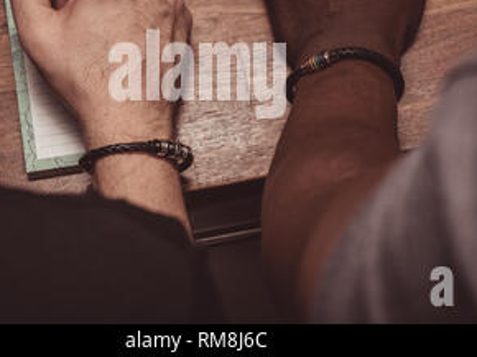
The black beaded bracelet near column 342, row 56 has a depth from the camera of 52.2 cm.
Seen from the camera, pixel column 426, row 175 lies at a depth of 32.0 cm.
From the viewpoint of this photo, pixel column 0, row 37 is 52.7 cm away.
